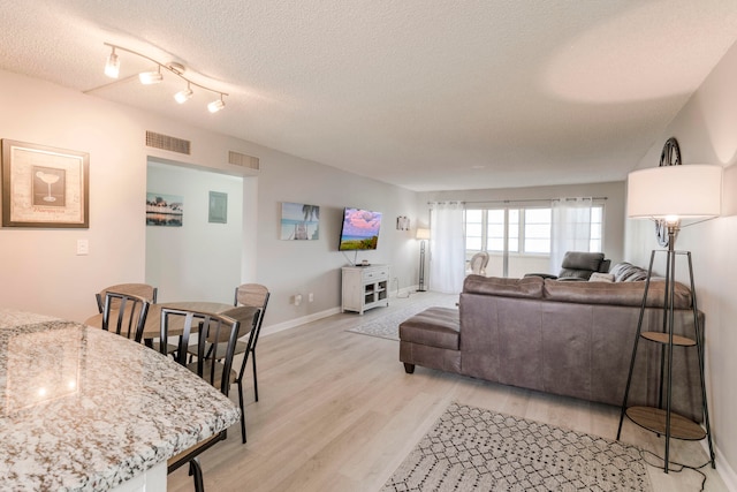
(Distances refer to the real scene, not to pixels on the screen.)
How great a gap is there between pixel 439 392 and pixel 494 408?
0.45m

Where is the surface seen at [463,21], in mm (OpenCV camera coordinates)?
(472, -1115, 1864)

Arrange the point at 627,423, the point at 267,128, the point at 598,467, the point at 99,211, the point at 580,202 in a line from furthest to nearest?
the point at 580,202 > the point at 267,128 > the point at 99,211 > the point at 627,423 > the point at 598,467

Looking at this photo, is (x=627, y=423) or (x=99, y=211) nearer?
(x=627, y=423)

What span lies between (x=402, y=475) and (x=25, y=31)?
3109 millimetres

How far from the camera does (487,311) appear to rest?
3006 millimetres

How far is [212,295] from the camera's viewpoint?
18.8 feet

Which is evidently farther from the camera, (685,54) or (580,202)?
(580,202)

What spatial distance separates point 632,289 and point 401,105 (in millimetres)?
2180

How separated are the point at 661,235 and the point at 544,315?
5.12 feet

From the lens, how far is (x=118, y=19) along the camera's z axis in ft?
6.21

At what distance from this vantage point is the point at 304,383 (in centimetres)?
318

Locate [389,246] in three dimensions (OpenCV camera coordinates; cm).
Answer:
(43, 0, 757)

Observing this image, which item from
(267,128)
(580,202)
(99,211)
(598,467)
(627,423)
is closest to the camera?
(598,467)

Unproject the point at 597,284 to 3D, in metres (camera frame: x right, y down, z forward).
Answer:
(1.67, 0.28, 2.74)

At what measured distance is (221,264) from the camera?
5.84 metres

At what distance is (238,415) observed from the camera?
833 millimetres

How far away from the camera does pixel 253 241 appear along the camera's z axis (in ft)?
14.6

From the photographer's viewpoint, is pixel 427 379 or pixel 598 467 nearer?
pixel 598 467

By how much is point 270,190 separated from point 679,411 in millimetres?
4264

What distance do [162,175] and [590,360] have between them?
5165mm

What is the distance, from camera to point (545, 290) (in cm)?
284

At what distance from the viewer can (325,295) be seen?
5688mm
